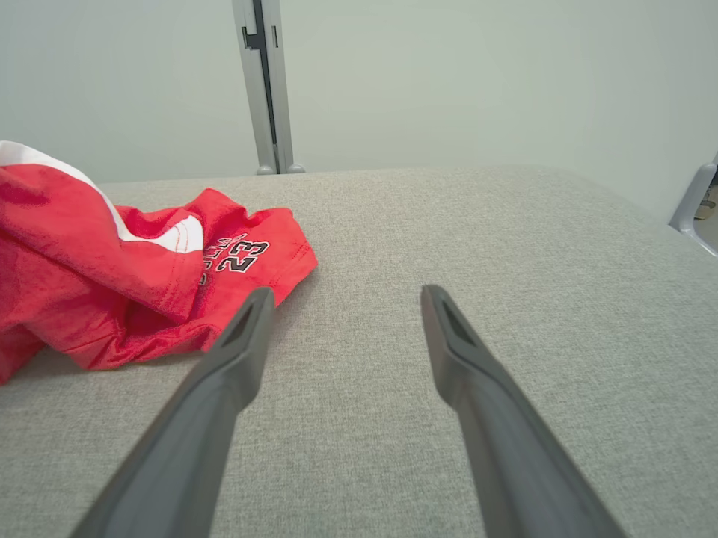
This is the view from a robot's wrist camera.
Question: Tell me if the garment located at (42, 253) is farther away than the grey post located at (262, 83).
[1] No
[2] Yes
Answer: [1] No

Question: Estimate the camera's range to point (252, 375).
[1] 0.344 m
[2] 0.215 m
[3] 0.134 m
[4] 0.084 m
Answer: [4] 0.084 m

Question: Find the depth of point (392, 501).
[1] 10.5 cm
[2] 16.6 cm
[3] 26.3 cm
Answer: [2] 16.6 cm

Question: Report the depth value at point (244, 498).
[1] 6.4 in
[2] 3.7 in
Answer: [1] 6.4 in

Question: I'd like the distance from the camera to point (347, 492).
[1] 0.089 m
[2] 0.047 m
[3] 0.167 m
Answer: [3] 0.167 m

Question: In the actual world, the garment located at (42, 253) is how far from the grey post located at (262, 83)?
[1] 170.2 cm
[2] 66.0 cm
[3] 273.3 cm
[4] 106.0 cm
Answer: [2] 66.0 cm

